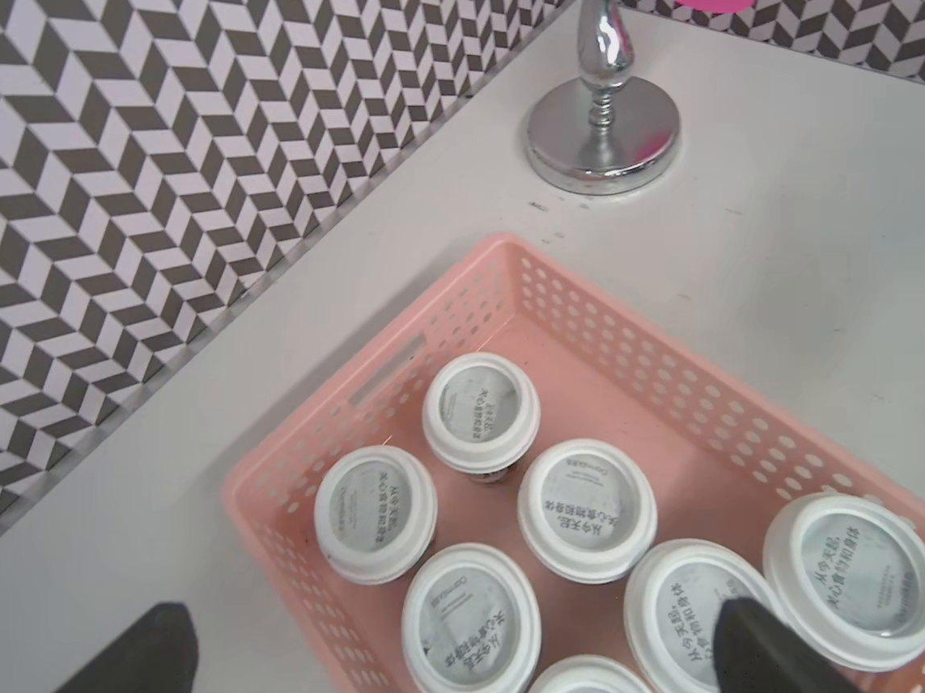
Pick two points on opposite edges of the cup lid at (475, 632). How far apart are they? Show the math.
Real span: about 6.9 cm
Opposite edges: (401, 632), (541, 632)
Span in pixels = 541 - 401 = 140 px
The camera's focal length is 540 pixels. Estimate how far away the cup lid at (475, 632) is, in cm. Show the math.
Distance = focal length * real span / span in pixels = 540 * 6.9 / 140 = 26.6 cm
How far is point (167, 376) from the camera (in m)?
0.515
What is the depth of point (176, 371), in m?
0.519
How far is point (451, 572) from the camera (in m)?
0.289
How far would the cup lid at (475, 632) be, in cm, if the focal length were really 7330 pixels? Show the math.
Distance = focal length * real span / span in pixels = 7330 * 6.9 / 140 = 361.3 cm
